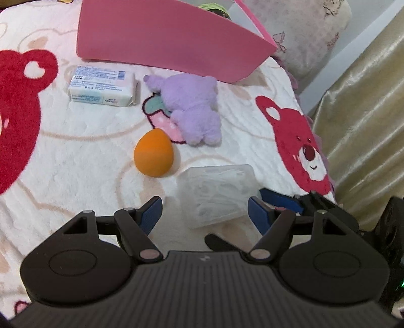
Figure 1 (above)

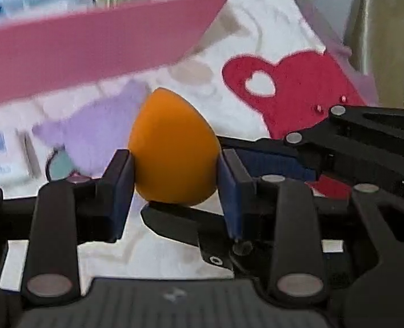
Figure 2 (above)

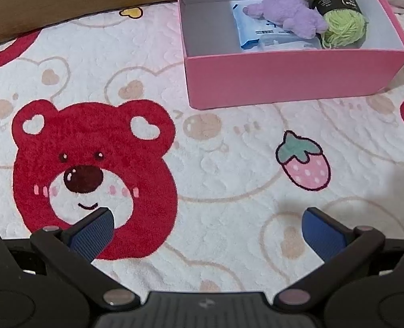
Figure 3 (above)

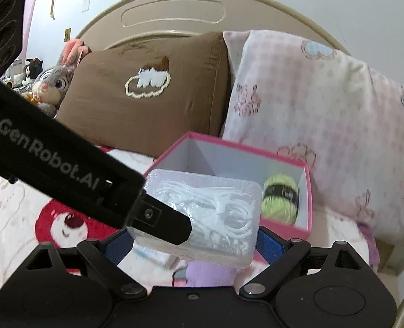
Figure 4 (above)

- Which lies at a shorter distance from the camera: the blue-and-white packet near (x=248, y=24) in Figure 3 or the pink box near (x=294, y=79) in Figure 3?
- the pink box
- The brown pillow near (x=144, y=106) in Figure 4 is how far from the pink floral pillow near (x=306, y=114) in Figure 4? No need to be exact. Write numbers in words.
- forty centimetres
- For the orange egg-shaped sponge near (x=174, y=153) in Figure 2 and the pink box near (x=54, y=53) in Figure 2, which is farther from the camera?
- the pink box
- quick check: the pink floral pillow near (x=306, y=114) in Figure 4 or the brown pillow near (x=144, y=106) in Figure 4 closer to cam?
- the pink floral pillow
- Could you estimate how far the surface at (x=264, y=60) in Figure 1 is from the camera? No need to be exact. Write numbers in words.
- twenty-seven centimetres
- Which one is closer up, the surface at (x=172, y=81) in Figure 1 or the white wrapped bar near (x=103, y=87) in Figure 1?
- the white wrapped bar near (x=103, y=87) in Figure 1
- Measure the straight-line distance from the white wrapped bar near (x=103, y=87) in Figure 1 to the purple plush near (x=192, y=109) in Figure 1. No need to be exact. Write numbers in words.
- eleven centimetres
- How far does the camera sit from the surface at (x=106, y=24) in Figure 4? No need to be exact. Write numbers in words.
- sixty-three centimetres
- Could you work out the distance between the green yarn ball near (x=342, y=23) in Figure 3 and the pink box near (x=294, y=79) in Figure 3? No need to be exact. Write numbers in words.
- fourteen centimetres
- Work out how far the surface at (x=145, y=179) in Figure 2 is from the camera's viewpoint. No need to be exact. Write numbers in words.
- sixteen centimetres
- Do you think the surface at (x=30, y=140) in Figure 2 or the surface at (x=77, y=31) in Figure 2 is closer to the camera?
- the surface at (x=77, y=31) in Figure 2
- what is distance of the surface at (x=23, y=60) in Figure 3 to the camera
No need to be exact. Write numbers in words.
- forty-one centimetres
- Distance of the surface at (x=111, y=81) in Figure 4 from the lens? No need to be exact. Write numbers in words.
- fifty-seven centimetres
